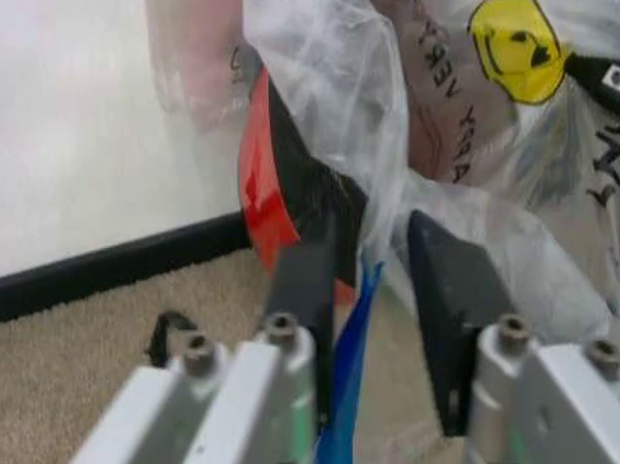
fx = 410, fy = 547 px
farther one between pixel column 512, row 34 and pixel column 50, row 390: Pixel column 50, row 390
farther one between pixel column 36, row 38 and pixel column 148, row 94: Pixel column 148, row 94
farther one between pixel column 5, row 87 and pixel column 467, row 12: Pixel column 5, row 87
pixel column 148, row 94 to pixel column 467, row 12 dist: 31.6 centimetres
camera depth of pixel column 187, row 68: 36.9 centimetres
